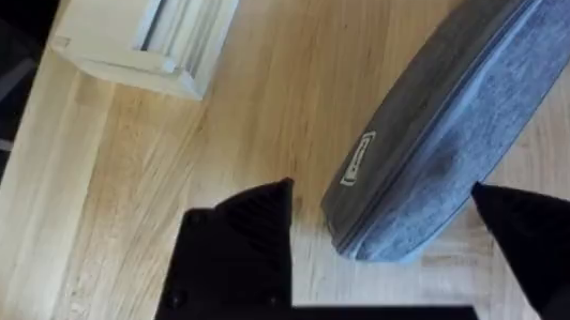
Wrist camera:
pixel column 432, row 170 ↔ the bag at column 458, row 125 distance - 0.027 m
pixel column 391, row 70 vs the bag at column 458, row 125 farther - Pixel column 391, row 70
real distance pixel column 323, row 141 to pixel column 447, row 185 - 0.110 m
